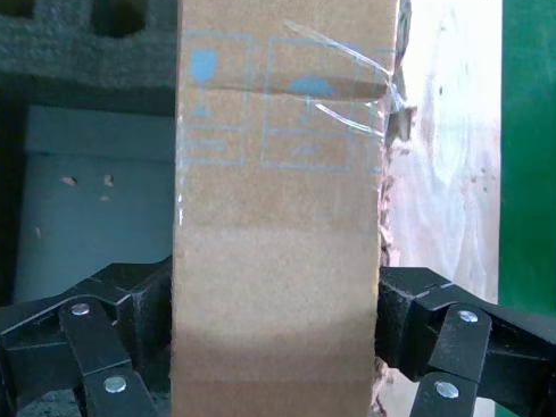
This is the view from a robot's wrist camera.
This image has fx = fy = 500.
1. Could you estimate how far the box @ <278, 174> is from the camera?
Approximately 120 millimeters.
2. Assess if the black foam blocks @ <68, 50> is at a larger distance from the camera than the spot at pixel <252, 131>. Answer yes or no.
Yes.
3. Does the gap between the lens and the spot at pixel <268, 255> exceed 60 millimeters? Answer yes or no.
Yes.
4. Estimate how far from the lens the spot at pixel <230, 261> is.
Approximately 119 millimeters.
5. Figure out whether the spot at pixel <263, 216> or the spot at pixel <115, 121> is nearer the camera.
The spot at pixel <263, 216>.
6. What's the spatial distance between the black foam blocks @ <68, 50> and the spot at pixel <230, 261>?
Approximately 286 millimeters.
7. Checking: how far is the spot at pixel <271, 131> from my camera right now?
Approximately 119 millimeters.
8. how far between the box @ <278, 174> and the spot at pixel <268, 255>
Approximately 20 millimeters.
